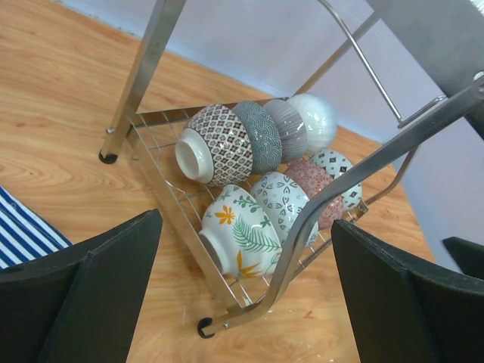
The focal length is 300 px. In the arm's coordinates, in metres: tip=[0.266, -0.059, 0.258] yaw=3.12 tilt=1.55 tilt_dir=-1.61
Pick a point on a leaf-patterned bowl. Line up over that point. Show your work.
Leaf-patterned bowl: at (237, 234)
Spot straight below the gripper: (124, 320)
Gap right in the picture ≈ 0.065 m
Gap up in the picture ≈ 0.067 m
Picture right, in the arm's axes = (cos(yaw), sin(yaw)) = (cos(3.12), sin(3.12)) = (-1.000, 0.022)
Picture up, in the arm's axes = (-sin(yaw), cos(yaw)) = (-0.022, -1.000)
Move = gap right * picture right + gap up * picture up = 0.065 * (-1.000, 0.022) + 0.067 * (-0.022, -1.000) = (-0.066, -0.066) m
New position = tip + move = (0.266, -0.059) + (-0.066, -0.066) = (0.200, -0.125) m
Distance to move = sqrt((-0.066)^2 + (-0.066)^2) = 0.093 m
Lined up to begin with (within 0.02 m)? 0.093 >= 0.02, so no
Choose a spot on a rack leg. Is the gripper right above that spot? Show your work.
Rack leg: at (167, 10)
Spot straight below the gripper: (124, 320)
Gap right in the picture ≈ -0.073 m, ignoring height (the point only appears right of the landing spot because of the viewpoint)
Gap up in the picture ≈ 0.177 m
Picture right, in the arm's axes = (cos(yaw), sin(yaw)) = (cos(3.12), sin(3.12)) = (-1.000, 0.022)
Picture up, in the arm's axes = (-sin(yaw), cos(yaw)) = (-0.022, -1.000)
Move = gap right * picture right + gap up * picture up = -0.073 * (-1.000, 0.022) + 0.177 * (-0.022, -1.000) = (0.069, -0.179) m
New position = tip + move = (0.266, -0.059) + (0.069, -0.179) = (0.335, -0.238) m
Distance to move = sqrt(0.069^2 + (-0.179)^2) = 0.192 m
Lined up (within 0.02 m)? 0.192 >= 0.02, so no
